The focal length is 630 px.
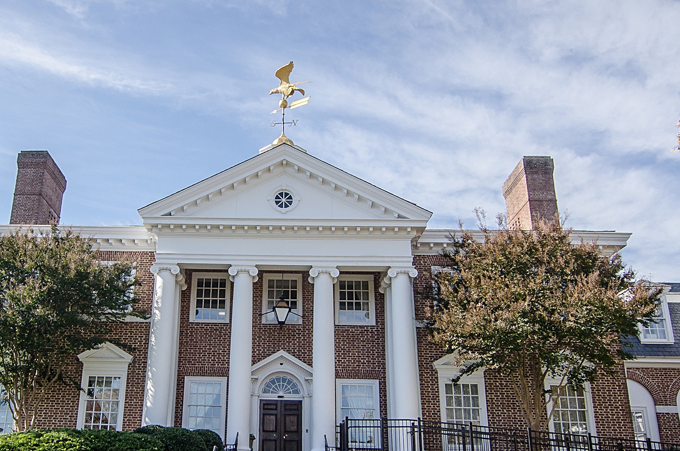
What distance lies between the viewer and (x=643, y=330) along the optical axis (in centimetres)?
2551

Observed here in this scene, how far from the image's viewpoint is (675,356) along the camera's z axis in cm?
2433

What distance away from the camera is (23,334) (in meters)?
16.4

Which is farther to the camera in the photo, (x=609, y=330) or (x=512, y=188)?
(x=512, y=188)

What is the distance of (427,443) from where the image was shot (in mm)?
18793

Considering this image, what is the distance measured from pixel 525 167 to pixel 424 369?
901cm

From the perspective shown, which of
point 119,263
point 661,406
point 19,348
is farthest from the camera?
point 661,406

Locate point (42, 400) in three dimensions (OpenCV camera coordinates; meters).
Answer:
(-9.85, 5.77, 19.46)

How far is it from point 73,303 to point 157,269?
3.30m

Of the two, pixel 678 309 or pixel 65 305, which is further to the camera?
pixel 678 309

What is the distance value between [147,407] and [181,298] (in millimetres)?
4378

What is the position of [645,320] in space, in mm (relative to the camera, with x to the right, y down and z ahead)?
(8522, 2742, 18827)

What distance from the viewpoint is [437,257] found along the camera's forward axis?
73.9 ft

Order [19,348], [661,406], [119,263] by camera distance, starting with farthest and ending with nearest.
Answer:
1. [661,406]
2. [119,263]
3. [19,348]

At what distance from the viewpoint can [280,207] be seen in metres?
21.1

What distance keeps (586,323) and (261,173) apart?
10.8 metres

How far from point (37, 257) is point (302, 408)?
31.8ft

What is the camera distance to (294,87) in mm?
23259

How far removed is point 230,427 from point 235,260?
5367 millimetres

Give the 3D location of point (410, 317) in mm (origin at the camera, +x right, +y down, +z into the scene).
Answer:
(2192, 2956, 20354)

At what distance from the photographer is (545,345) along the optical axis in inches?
695

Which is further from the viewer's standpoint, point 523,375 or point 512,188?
point 512,188

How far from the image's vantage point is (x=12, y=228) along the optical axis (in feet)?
67.1
